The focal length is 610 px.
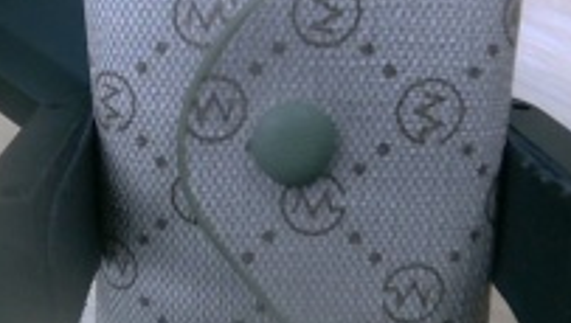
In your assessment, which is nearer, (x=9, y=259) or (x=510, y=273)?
(x=9, y=259)

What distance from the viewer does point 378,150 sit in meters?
0.07

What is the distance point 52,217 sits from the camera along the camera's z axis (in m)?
0.07

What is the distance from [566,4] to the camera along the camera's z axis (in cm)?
18.8

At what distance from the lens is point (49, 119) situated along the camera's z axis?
83 mm

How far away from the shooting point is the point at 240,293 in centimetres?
8.0

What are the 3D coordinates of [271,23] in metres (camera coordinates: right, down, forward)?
(-0.002, -0.016, 0.069)

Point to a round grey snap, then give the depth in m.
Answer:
(293, 139), 0.072 m

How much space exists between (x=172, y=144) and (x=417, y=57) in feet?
0.10

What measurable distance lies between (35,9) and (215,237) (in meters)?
0.19

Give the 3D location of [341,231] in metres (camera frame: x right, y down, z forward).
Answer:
(0.007, 0.008, 0.078)

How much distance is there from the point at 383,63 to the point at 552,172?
2.5 cm

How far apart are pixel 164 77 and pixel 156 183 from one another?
0.045ft

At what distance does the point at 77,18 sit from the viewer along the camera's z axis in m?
0.23

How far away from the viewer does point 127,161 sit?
76mm

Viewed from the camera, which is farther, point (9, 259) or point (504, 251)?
point (504, 251)

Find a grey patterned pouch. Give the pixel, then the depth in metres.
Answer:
(308,105), 0.072 metres

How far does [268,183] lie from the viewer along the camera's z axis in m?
0.07
